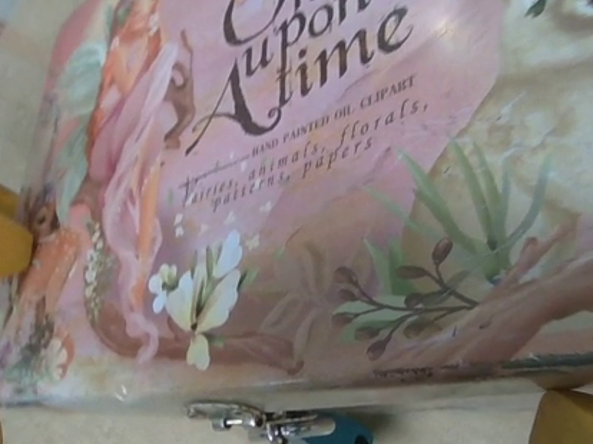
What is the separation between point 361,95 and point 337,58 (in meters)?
0.015

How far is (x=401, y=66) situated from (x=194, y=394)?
87mm

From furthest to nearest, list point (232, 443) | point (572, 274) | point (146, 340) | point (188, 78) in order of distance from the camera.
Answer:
point (232, 443), point (188, 78), point (146, 340), point (572, 274)

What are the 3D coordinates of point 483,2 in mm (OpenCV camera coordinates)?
(36, -42, 109)

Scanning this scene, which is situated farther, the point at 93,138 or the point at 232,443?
the point at 232,443

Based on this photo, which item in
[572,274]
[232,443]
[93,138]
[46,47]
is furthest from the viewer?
[46,47]

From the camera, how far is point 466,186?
9.9 centimetres

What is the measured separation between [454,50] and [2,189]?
0.219 meters

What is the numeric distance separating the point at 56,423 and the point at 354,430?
0.210 m

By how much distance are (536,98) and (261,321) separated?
69 mm

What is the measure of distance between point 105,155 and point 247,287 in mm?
93

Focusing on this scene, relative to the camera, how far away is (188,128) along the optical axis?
166mm

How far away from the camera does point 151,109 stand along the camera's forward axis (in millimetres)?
182

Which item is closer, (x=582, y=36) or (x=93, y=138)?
(x=582, y=36)

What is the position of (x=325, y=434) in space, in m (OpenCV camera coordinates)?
(0.009, 0.066, 0.176)

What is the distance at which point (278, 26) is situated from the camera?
5.95 inches

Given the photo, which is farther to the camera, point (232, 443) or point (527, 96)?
point (232, 443)

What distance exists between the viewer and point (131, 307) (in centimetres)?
15.6

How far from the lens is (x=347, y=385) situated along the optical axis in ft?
0.344

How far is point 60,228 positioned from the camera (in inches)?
7.79

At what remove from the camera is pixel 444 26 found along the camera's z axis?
0.114m

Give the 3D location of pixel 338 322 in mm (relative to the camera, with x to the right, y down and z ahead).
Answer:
(8, 19, 108)

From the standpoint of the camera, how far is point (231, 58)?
16.2cm
